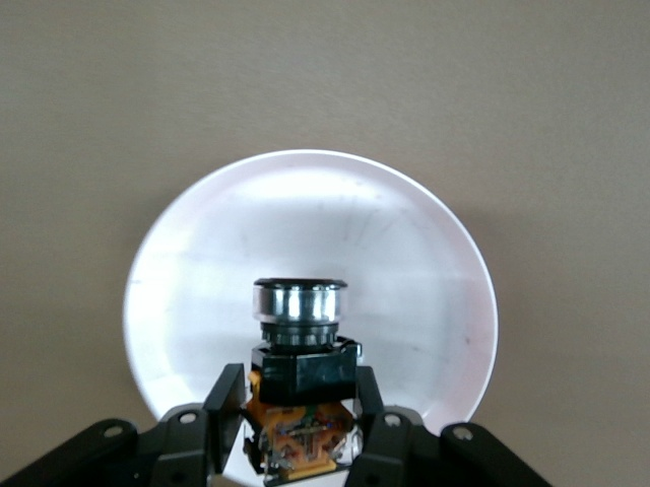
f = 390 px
Estimate how far from the lens the surface at 172,221 is.
a: 19 centimeters
b: 36 centimeters
a
Estimate how far from the lens the surface at 47,144 is.
a: 20 centimeters
b: 12 centimeters
c: 8 centimeters
d: 33 centimeters
a
Estimate how far from the lens the surface at 80,225 is.
a: 21 centimeters
b: 5 centimeters
c: 11 centimeters
a
Estimate how far from the lens the surface at 364,341 is.
a: 41 centimeters
b: 21 centimeters
c: 79 centimeters
b
Estimate how far from the lens the surface at 174,146 is.
a: 51 centimeters
b: 82 centimeters
c: 20 centimeters
d: 32 centimeters
c
Estimate how far from the lens the surface at 586,391 is.
a: 22 centimeters
b: 13 centimeters
c: 5 centimeters
d: 8 centimeters
a
What's the z-distance of the surface at 46,336 from the camera?
a: 22 centimeters
b: 10 centimeters
c: 5 centimeters
d: 49 centimeters
a
